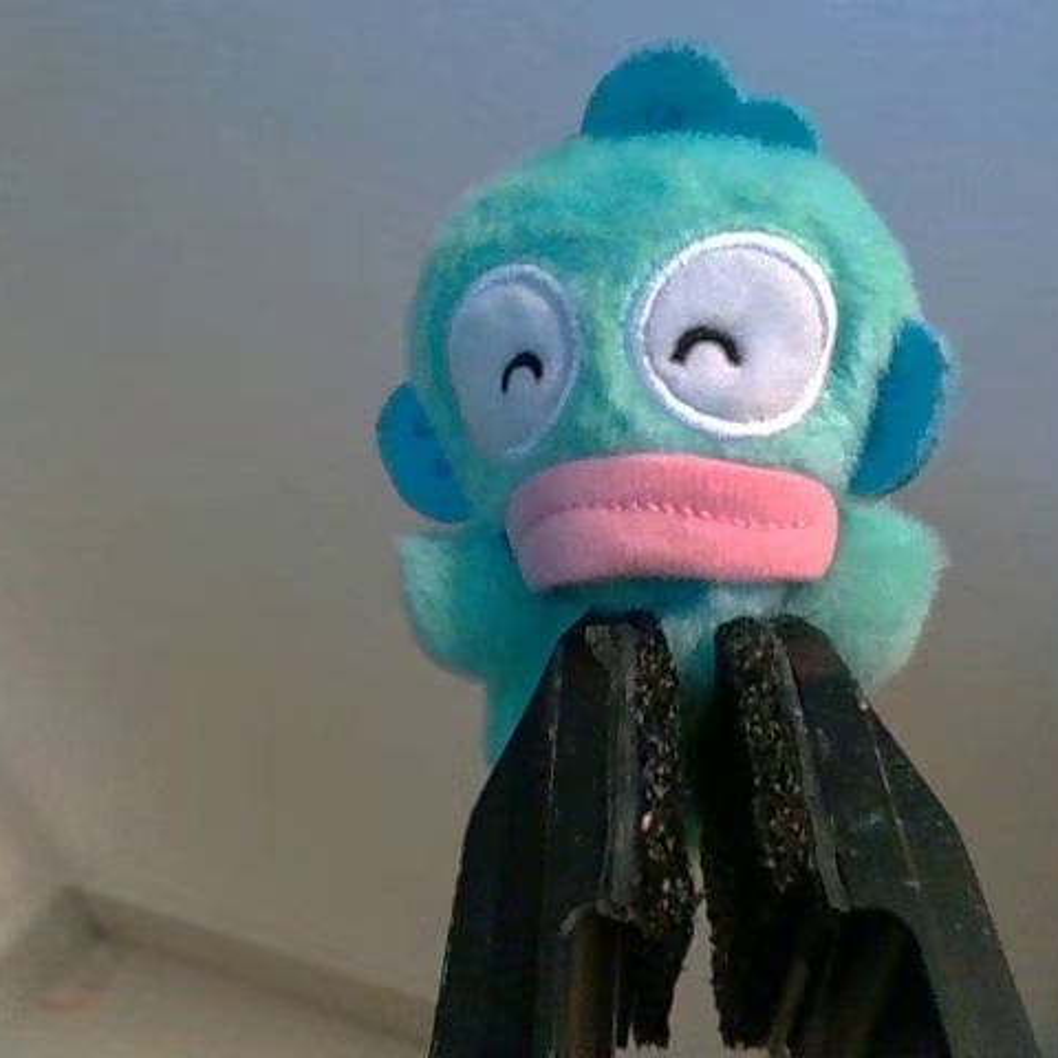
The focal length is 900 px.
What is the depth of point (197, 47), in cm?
33.0
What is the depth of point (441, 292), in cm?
11.0
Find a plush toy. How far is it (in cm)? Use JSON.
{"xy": [677, 369], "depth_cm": 9.8}
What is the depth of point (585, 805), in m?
0.07
